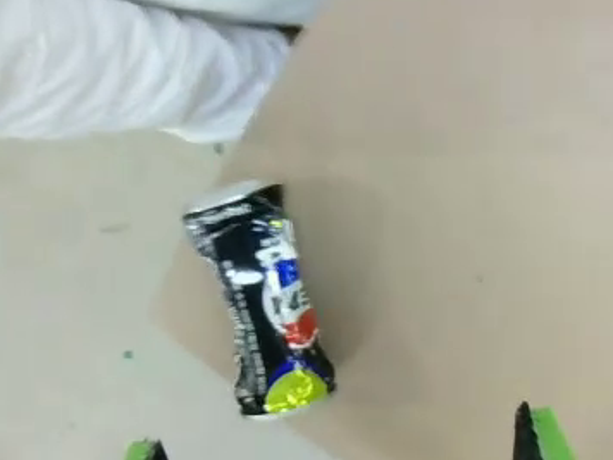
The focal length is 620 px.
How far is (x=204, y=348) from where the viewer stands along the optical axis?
34.8 cm

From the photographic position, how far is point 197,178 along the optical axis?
1337 millimetres

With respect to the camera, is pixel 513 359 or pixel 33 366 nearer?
pixel 513 359

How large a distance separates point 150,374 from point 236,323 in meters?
1.227

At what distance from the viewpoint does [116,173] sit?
1402 millimetres

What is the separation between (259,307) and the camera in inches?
11.38

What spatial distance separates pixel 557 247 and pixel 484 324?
0.175 ft

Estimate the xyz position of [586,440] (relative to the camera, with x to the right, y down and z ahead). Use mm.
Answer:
(147, 108, 292)

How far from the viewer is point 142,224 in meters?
1.393

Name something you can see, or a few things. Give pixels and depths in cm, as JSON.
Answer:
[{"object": "dark can", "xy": [262, 305], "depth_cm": 28.9}]

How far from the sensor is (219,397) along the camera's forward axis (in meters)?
1.383

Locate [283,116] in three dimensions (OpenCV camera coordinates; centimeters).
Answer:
(-1.2, -6.0, 32.3)

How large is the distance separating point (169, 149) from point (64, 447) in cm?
88.1

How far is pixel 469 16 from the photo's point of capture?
28.9 centimetres

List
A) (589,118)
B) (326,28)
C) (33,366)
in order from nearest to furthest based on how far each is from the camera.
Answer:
1. (589,118)
2. (326,28)
3. (33,366)

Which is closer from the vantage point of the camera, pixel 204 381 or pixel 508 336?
pixel 508 336

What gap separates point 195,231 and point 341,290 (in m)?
0.084

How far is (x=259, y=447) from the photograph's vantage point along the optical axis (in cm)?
136.8
